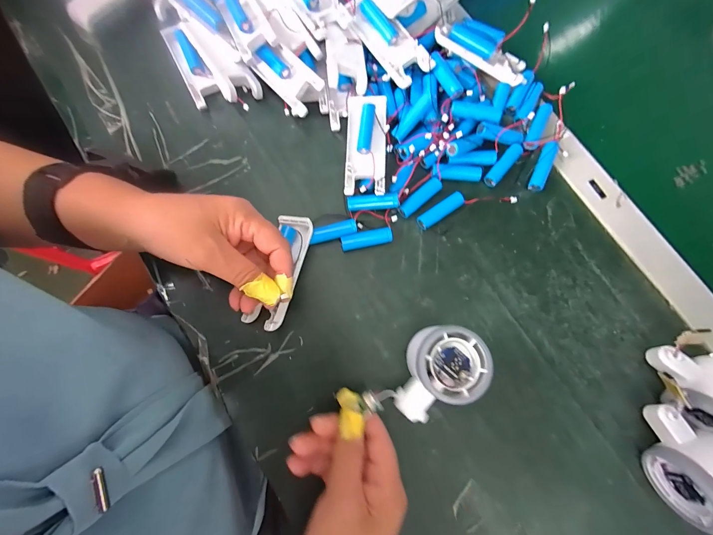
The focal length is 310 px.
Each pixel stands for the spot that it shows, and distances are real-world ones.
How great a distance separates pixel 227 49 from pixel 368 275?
0.275 metres

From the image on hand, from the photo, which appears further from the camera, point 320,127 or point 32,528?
point 320,127

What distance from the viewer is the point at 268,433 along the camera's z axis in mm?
271

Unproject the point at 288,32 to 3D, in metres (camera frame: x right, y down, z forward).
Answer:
(-0.068, -0.232, 0.301)

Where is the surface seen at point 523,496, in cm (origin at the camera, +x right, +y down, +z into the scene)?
(14.7, 20.2, 26.9)

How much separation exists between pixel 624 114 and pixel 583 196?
27.9 cm

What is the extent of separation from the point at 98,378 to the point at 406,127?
0.327 meters

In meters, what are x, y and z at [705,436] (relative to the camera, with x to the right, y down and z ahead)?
(0.288, 0.139, 0.251)

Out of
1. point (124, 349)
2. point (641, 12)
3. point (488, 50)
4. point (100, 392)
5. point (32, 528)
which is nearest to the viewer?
point (32, 528)

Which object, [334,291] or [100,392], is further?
[334,291]

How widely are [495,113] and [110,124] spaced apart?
39.8 centimetres

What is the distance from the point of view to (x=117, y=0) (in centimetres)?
33.7

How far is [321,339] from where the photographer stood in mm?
290

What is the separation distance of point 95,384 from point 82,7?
40.2cm

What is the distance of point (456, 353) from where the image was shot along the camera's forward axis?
0.245 m

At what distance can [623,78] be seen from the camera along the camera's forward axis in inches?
17.74

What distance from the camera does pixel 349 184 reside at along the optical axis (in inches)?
11.66

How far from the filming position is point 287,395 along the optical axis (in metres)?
0.280

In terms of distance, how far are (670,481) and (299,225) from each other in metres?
0.387

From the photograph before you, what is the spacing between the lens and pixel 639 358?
0.958 ft

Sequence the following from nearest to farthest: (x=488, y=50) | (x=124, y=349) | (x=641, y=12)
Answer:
(x=124, y=349) < (x=488, y=50) < (x=641, y=12)

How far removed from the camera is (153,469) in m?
0.205
